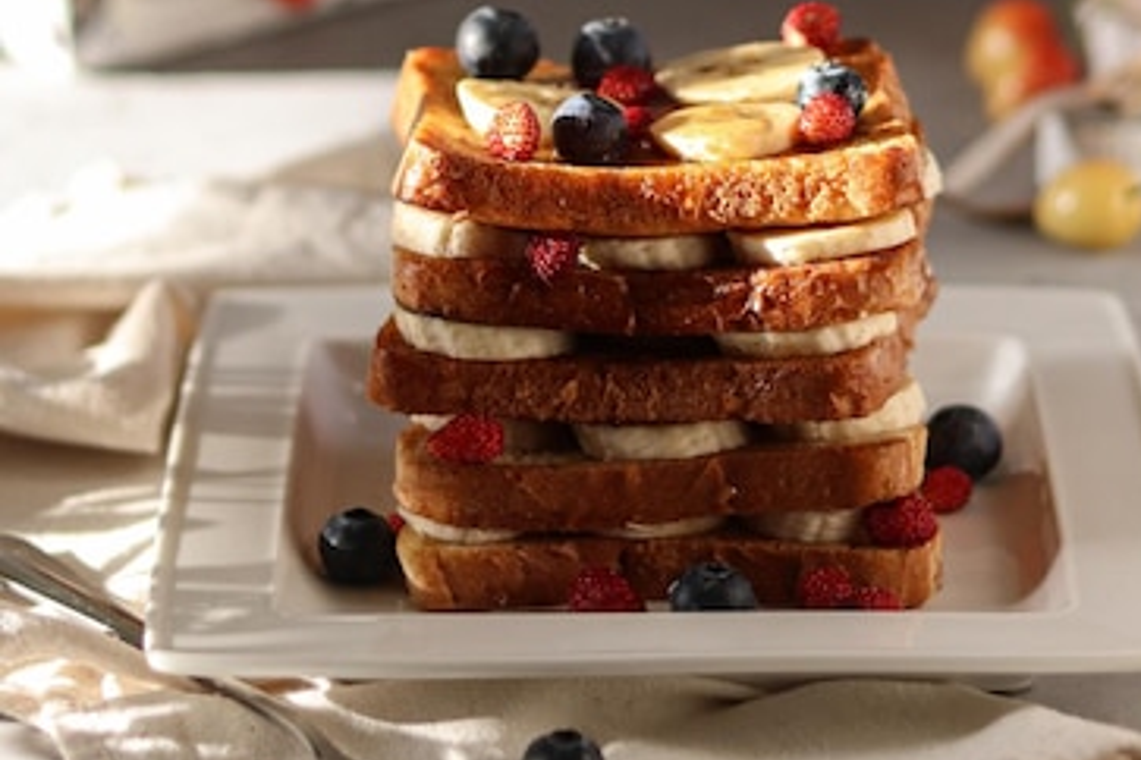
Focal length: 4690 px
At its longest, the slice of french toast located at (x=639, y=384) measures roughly 4 inches.
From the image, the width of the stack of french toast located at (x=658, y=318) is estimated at 4 inches.
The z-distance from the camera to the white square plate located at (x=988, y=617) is 34 inches.
